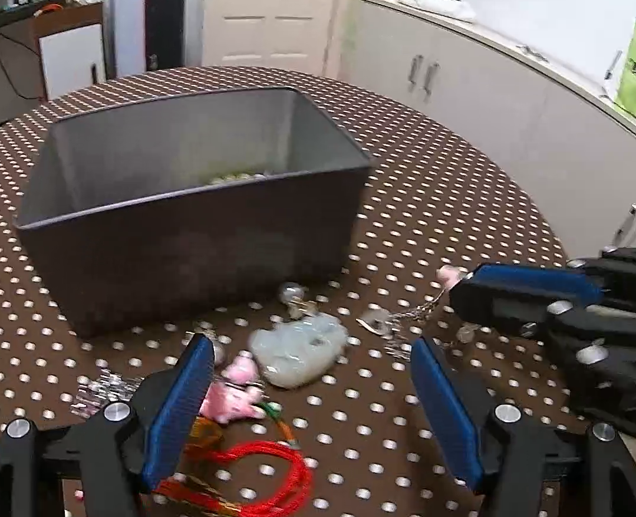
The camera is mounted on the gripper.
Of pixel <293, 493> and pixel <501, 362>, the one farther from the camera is pixel <501, 362>.
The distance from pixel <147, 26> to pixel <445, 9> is 49.2 inches.
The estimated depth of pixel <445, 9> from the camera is 40.5 inches.
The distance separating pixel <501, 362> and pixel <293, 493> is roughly 4.8 inches.
